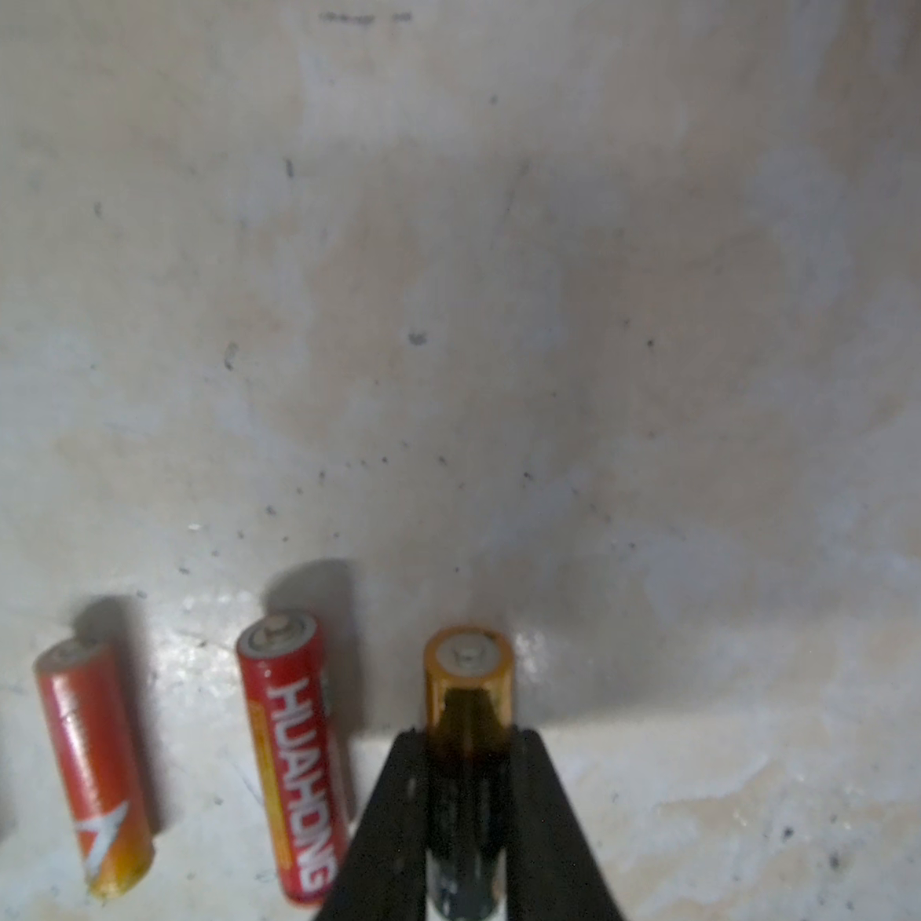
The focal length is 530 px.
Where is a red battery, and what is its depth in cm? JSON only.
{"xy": [279, 649], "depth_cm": 8.1}
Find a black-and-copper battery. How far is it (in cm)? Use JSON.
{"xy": [467, 656], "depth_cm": 8.4}
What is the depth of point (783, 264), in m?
0.087
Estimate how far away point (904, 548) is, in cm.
10.2
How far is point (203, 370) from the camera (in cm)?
8.2
